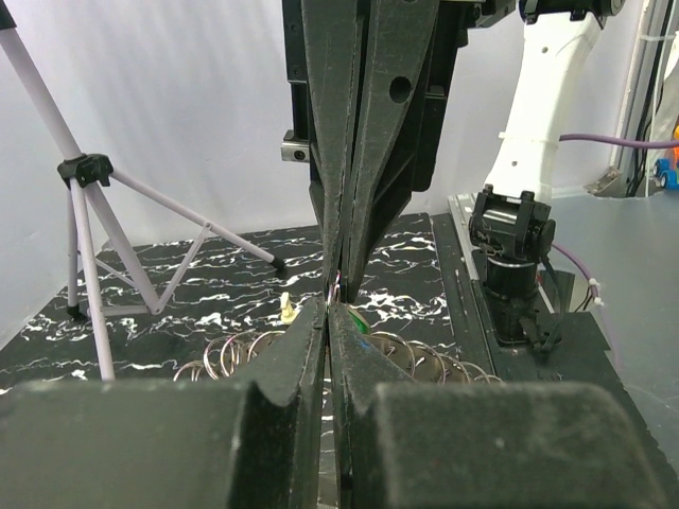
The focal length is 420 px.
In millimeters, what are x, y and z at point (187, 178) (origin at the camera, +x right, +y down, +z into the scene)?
(-283, -155, 811)

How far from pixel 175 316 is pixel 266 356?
0.611 metres

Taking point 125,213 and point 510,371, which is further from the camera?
point 125,213

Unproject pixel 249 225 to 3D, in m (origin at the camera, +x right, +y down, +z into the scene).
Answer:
(-0.169, -0.067, 0.859)

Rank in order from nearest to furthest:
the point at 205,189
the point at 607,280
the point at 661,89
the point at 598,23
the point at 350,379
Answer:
the point at 350,379 < the point at 598,23 < the point at 607,280 < the point at 661,89 < the point at 205,189

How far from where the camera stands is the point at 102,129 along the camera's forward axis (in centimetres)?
76.4

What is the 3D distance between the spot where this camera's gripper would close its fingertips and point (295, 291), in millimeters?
504

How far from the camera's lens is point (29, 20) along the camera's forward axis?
66.7 centimetres

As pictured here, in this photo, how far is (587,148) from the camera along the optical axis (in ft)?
2.376

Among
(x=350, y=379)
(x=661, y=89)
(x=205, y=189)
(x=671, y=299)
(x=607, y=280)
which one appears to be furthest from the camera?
(x=205, y=189)

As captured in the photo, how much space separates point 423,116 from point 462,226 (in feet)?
1.876

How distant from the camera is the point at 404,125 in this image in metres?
0.175

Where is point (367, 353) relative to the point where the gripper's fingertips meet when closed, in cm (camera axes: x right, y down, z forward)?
(1.0, 0.3, -5.7)

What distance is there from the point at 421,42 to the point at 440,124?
0.049 metres

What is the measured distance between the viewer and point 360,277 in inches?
6.24

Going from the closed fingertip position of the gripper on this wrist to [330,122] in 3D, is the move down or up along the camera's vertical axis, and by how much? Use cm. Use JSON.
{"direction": "up", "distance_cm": 6.8}

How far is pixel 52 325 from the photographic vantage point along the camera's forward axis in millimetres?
693

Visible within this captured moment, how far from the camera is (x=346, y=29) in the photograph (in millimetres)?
145

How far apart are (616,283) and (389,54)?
0.542 metres

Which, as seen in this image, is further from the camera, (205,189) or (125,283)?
(205,189)

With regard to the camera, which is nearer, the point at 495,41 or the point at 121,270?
the point at 495,41

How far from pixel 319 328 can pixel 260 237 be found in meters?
0.720

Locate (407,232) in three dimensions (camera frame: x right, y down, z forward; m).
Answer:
(0.134, -0.044, 0.733)

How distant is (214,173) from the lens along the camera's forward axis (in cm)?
80.0

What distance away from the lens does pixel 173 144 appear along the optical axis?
2.531 ft

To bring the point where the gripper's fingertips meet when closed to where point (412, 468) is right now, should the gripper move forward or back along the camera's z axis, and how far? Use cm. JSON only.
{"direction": "back", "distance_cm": 11.6}

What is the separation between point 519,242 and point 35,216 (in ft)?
2.665
